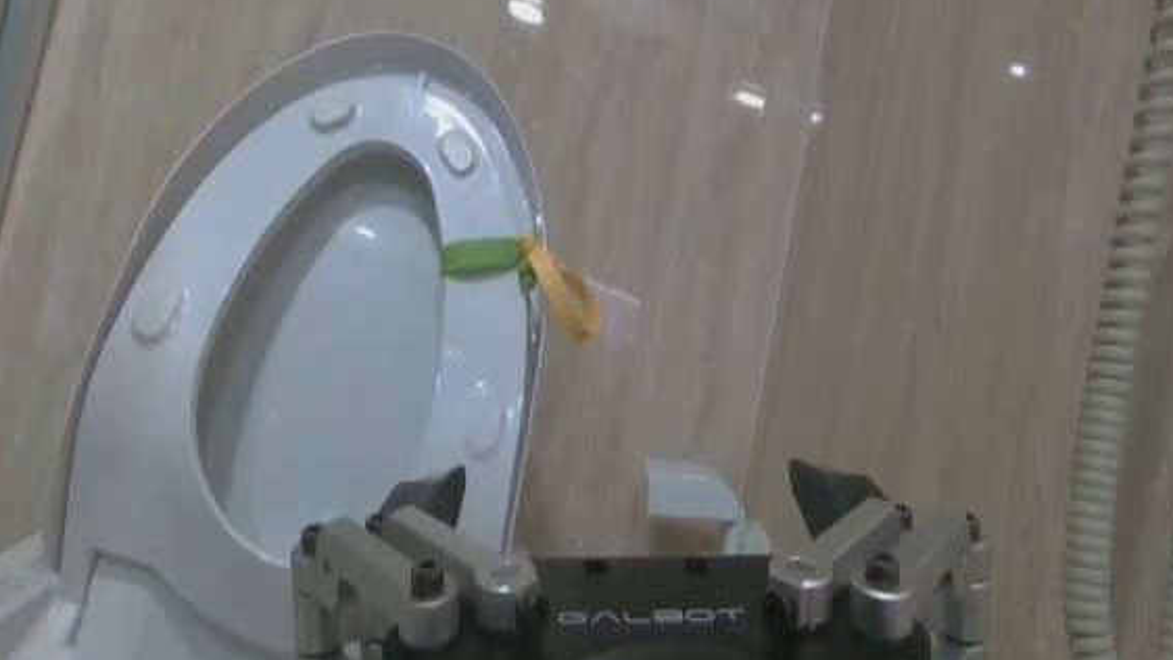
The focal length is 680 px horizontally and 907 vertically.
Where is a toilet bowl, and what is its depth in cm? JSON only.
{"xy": [291, 362], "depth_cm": 65.3}
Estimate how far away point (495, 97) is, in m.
0.70
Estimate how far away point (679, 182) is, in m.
0.98
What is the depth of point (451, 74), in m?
0.71
